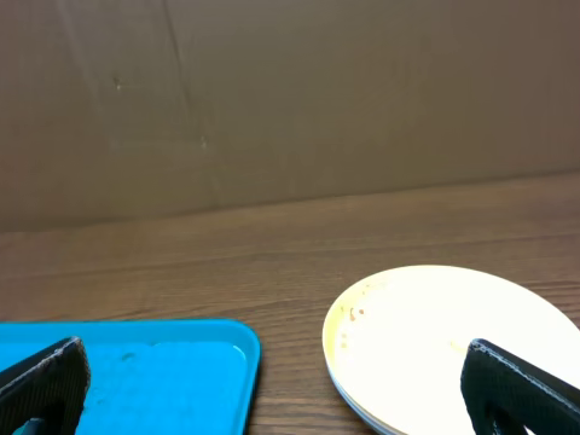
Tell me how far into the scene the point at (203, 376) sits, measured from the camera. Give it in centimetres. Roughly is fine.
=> about 33 cm
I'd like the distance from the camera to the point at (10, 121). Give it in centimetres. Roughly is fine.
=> about 60 cm
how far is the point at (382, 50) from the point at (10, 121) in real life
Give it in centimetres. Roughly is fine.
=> about 58 cm
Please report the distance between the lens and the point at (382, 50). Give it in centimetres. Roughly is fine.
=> about 54 cm
